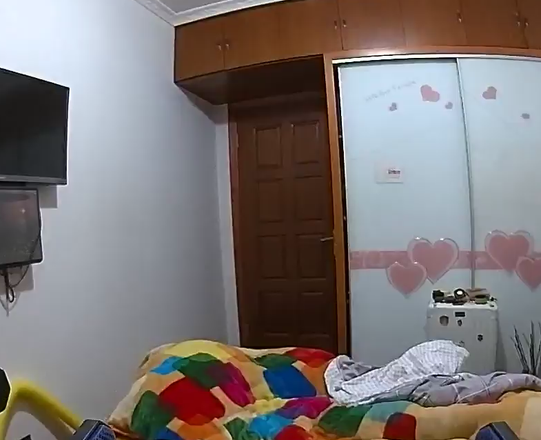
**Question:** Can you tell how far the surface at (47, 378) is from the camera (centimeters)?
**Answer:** approximately 152.5 cm

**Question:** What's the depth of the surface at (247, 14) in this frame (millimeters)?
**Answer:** approximately 2601 mm

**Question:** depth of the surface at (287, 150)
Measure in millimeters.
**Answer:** approximately 3178 mm

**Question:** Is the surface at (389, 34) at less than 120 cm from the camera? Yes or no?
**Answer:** no

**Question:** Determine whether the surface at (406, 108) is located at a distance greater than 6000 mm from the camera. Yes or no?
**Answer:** no

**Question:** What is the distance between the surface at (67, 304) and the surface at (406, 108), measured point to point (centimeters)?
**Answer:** approximately 202.8 cm

